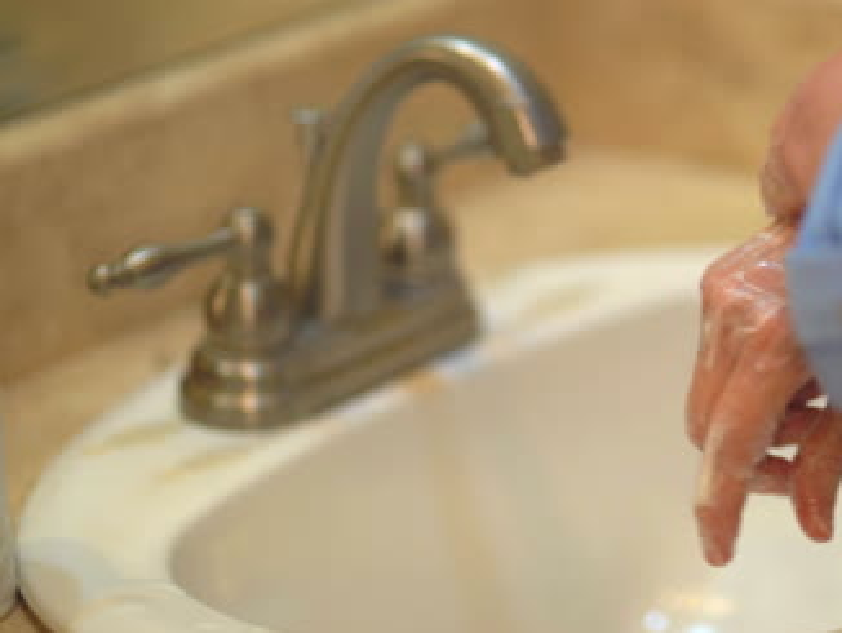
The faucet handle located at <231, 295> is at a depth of 4 ft.
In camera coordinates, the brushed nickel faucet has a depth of 4 ft.
